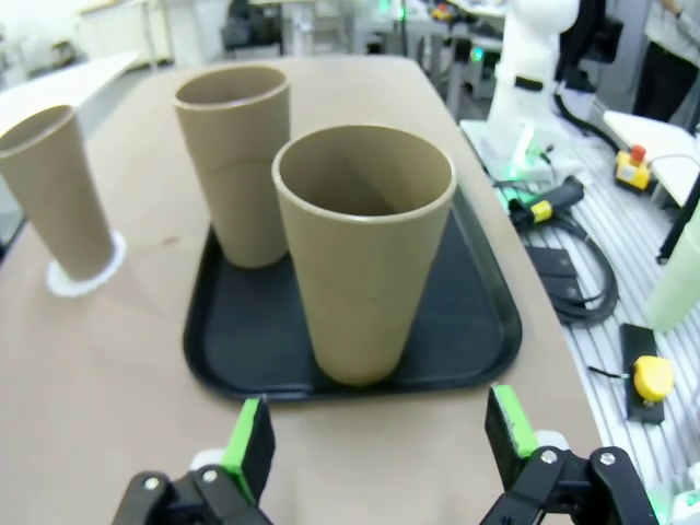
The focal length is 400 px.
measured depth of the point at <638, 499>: 6.4cm
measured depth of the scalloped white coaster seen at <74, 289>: 32.4cm
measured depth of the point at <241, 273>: 34.3cm
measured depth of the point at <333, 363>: 25.2cm
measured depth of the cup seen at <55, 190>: 25.6cm
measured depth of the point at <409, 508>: 21.4cm
